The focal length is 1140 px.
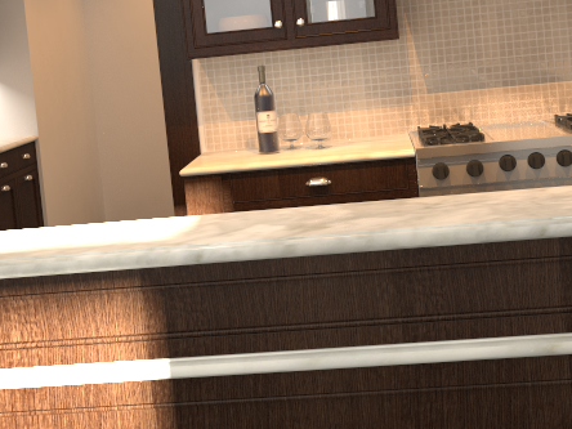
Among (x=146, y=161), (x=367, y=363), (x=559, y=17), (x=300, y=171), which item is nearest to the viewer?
(x=367, y=363)

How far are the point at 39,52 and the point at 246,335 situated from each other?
19.2ft

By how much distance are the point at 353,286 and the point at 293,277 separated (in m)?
0.10

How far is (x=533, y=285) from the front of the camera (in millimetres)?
1833

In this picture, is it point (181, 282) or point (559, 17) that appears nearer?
point (181, 282)

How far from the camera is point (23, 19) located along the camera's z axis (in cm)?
712

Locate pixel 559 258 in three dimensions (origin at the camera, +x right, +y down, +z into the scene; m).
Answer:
(0.42, 0.07, 1.81)

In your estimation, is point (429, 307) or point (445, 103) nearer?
point (429, 307)

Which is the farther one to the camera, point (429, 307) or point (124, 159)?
point (124, 159)

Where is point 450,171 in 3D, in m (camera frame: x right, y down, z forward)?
(0.63, -0.17, 4.46)

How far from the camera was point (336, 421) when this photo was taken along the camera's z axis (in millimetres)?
1892

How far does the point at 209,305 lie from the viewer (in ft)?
6.15

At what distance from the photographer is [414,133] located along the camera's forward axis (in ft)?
16.6

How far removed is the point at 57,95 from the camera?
25.4ft

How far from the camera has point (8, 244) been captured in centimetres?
202

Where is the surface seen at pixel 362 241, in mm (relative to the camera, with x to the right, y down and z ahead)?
(120, 41, 1813)

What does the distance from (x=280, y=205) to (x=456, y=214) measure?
8.84ft

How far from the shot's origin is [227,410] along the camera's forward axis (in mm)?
1902

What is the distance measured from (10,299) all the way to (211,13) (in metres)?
3.06

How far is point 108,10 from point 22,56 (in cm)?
159

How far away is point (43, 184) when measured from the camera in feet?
23.9

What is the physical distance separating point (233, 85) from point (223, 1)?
0.47 m

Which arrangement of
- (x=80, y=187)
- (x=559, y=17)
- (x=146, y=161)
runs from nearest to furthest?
(x=559, y=17) < (x=80, y=187) < (x=146, y=161)
